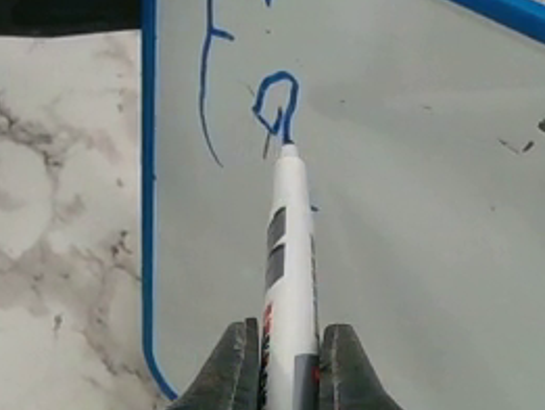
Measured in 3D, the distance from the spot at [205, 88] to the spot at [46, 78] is 275 mm.
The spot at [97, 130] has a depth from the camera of 461 mm.
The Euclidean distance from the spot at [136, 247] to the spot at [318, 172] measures 202 mm.
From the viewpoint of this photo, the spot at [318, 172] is 226 mm away.
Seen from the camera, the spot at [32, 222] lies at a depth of 430 mm.
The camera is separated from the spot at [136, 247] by 409 mm.
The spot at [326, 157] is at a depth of 222 mm.
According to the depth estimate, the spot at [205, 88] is 245 mm from the camera.
